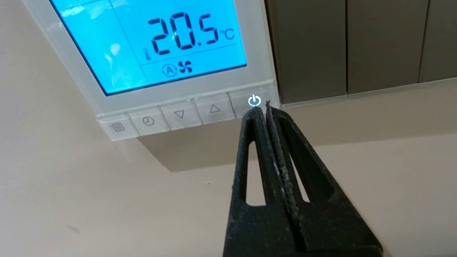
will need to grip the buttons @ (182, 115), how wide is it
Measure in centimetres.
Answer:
1.6 cm
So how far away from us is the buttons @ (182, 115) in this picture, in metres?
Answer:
0.135 m
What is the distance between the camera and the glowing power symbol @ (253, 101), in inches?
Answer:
5.0 in
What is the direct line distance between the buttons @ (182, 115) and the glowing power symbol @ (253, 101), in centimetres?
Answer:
3.4 cm
